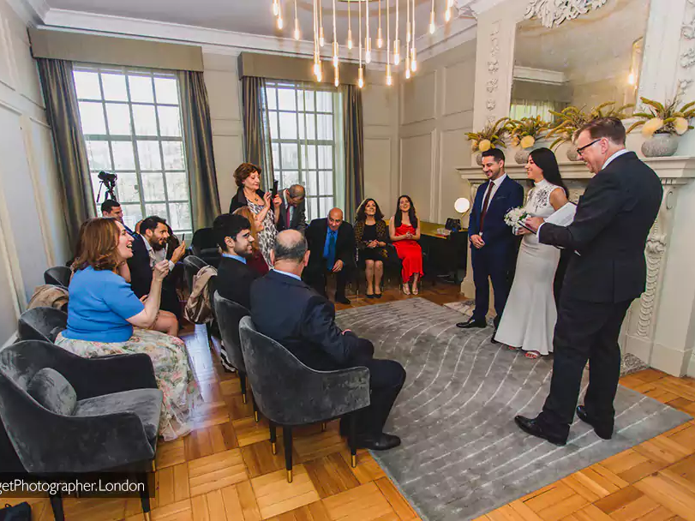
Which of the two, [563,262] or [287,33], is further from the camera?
[287,33]

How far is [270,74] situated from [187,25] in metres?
1.13

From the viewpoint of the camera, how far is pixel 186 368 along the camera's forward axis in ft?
7.51

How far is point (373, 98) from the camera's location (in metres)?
6.33

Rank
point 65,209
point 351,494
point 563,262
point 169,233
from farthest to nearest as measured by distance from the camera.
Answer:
point 65,209, point 169,233, point 563,262, point 351,494

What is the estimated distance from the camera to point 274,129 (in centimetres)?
584

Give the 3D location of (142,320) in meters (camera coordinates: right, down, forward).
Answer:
(-1.04, 0.30, 2.01)

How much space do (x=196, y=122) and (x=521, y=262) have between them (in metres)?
4.40

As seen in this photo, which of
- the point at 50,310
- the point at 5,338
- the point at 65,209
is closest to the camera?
the point at 50,310

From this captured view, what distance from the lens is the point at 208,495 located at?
6.17ft

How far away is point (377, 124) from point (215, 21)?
8.97 ft

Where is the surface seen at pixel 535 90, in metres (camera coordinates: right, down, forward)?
(1.80, -1.63, 3.72)

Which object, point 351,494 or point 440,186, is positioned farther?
point 440,186

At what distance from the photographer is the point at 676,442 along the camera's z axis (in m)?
2.15

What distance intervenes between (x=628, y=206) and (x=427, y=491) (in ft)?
5.32

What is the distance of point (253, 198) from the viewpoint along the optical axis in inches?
135

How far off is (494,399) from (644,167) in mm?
1625

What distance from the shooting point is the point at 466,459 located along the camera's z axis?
206cm

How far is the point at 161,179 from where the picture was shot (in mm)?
5379

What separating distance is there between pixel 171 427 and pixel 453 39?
531cm

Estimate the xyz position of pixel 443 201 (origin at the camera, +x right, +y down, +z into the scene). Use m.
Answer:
(1.40, -0.85, 5.68)

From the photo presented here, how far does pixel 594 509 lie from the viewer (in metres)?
1.75

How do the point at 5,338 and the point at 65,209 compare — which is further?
the point at 65,209
